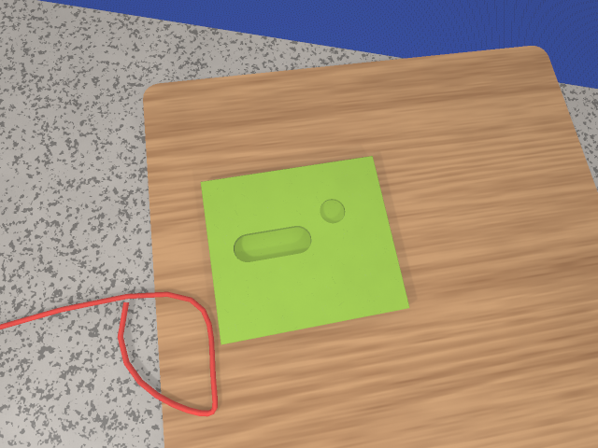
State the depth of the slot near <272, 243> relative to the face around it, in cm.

0.6 cm.

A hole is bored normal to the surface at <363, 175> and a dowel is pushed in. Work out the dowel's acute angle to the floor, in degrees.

90 degrees.

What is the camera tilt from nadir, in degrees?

13 degrees.

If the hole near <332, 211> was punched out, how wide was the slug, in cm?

2.2 cm.

